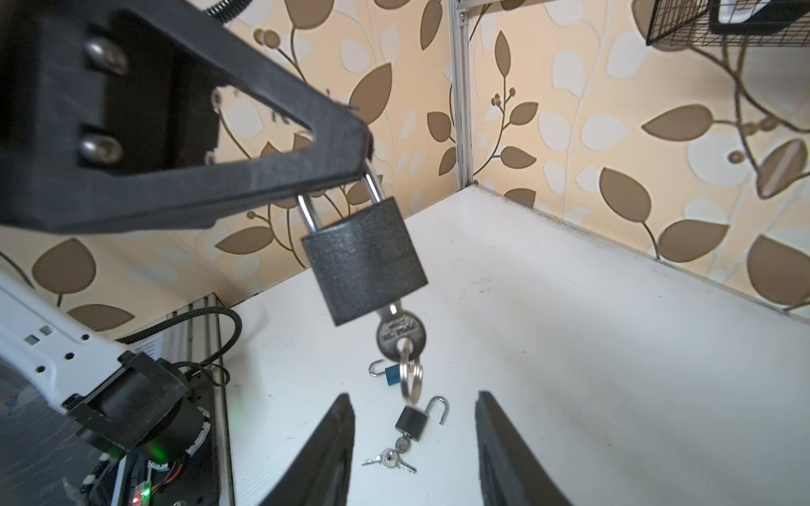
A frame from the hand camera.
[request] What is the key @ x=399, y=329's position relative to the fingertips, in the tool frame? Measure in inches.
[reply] left 0.1 in; up 1.0 in; forward 0.3 in
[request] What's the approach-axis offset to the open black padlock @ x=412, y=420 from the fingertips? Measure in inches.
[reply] 6.5 in
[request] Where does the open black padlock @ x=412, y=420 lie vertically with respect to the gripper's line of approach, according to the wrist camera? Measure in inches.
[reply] down 10.1 in
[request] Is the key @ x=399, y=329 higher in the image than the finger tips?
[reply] yes
